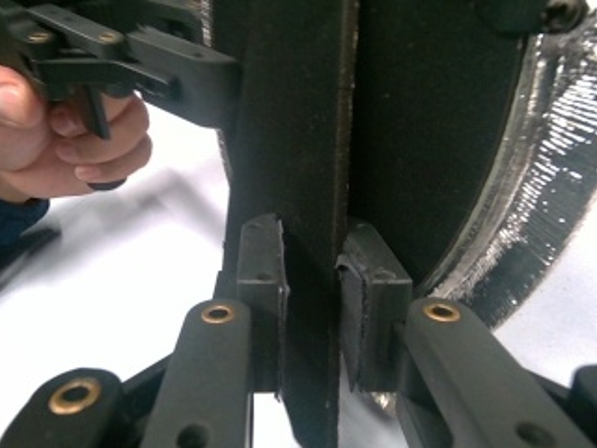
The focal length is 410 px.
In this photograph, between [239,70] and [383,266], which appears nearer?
[383,266]

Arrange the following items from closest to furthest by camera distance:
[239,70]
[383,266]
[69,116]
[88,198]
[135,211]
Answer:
[383,266] < [239,70] < [69,116] < [135,211] < [88,198]

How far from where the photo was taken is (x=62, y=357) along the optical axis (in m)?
0.195

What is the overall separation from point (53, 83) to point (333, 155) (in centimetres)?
11.6

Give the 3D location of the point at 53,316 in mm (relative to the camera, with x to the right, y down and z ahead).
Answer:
(-140, 53, 221)

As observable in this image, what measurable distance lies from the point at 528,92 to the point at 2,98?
18.7 cm

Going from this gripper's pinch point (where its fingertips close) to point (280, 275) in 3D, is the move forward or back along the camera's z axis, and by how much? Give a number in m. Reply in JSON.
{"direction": "back", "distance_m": 0.036}

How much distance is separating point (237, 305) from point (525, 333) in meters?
0.100

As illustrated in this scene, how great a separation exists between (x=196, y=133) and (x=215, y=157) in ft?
0.164

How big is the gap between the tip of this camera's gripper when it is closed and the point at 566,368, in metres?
0.081

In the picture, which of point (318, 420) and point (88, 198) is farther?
point (88, 198)

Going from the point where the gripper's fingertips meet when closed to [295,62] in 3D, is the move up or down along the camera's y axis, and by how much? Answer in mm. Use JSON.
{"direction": "up", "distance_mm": 43}

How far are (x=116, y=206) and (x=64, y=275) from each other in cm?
6.1

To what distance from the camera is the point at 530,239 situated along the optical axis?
8.1 centimetres

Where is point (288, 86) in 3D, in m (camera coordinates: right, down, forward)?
(-0.003, -0.032, 0.094)

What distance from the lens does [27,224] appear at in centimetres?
26.6

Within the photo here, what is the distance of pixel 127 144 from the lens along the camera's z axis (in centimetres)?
21.0

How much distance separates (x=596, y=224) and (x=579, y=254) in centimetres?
1.4

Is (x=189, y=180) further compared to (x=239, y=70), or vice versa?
(x=189, y=180)

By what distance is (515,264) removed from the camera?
0.084m

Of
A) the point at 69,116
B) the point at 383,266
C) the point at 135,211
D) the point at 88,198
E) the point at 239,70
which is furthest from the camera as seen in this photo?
the point at 88,198

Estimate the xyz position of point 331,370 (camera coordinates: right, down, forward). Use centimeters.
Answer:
(0.7, 3.3, 9.3)

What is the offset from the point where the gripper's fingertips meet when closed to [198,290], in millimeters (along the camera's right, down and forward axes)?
(-50, 26, 82)

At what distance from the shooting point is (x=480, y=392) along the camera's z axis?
0.174 ft

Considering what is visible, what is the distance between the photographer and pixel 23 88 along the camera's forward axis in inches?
6.22

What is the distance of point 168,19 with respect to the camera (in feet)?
0.554

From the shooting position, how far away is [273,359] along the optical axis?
3.02 inches
